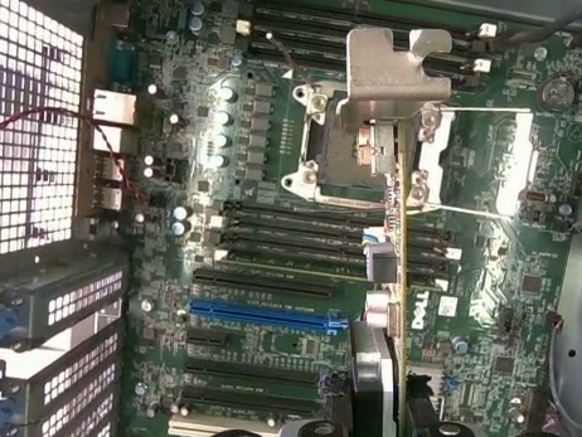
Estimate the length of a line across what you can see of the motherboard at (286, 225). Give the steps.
Actual span ~ 28.8 cm
Edge pixels: (127, 206), (566, 260)
Apparent span = sqrt((566 - 127)**2 + (260 - 206)**2) = 442 px
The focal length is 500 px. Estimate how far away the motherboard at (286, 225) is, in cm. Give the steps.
Depth = focal length * actual span / apparent span = 500 * 28.8 / 442 = 32.6 cm
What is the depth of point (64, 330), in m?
0.247
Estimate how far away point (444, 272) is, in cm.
31.6
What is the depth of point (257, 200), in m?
0.317
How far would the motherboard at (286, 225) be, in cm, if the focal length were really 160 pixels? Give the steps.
Depth = focal length * actual span / apparent span = 160 * 28.8 / 442 = 10.4 cm
